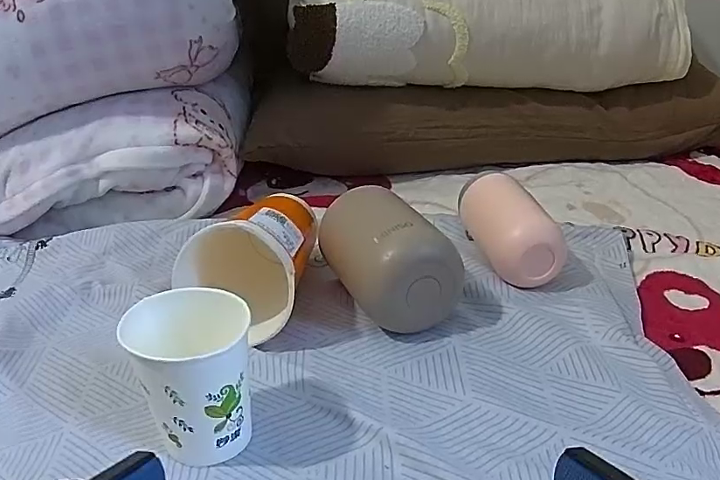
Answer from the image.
Question: Passing an item from the spot of the pink cup at 514,229 to the spot of the taupe cup at 394,260, which image direction does it move: left or right?
Answer: left

Question: The arm must reach the pink cup at 514,229, starting from the taupe cup at 394,260; which direction across the image is that, right or left?
Answer: right

